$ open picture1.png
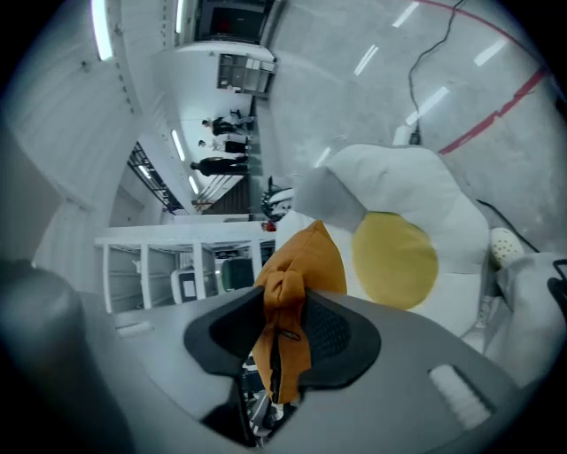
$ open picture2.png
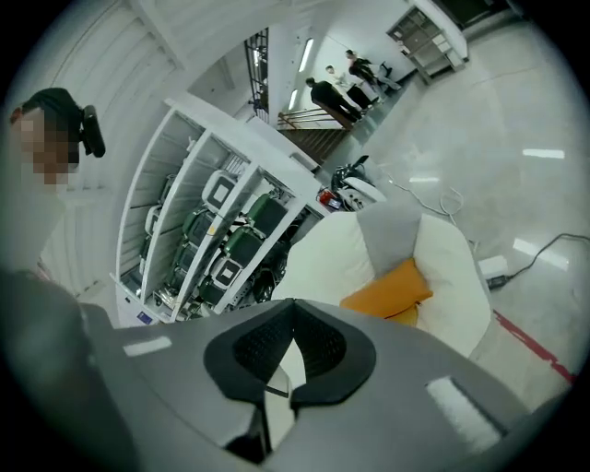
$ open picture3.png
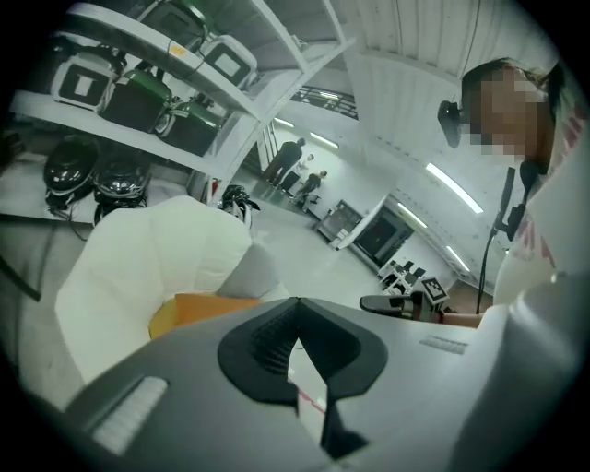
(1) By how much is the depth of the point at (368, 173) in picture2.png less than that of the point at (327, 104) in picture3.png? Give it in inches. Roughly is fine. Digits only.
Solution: 84
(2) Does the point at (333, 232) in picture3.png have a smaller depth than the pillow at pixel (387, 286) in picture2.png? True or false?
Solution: false
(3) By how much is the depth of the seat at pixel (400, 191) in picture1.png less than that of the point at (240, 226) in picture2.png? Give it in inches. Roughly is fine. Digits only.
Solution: 31
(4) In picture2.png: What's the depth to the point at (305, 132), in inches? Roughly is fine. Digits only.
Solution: 169
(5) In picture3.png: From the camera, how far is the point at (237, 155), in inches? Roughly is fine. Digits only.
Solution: 30
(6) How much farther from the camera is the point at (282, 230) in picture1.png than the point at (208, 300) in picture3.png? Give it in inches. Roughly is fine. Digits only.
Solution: 11
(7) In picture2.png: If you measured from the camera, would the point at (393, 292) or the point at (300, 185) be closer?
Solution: point at (393, 292)
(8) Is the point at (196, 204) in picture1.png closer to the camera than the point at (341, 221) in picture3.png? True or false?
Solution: false
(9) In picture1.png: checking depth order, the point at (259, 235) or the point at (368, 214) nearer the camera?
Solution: point at (368, 214)
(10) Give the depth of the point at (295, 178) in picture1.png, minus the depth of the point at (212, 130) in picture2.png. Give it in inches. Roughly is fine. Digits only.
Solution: 34
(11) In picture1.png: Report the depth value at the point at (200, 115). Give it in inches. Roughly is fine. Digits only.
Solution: 112
